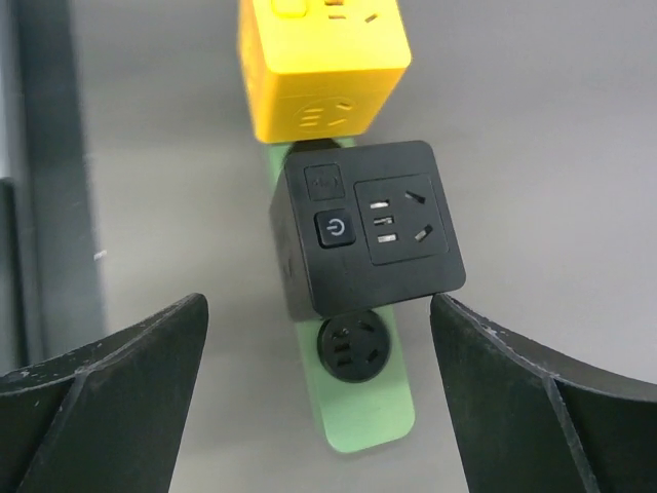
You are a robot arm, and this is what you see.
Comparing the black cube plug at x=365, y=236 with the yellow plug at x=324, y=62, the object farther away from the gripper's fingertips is the yellow plug.
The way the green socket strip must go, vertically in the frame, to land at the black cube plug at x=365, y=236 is up.
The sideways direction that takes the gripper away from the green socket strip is left.
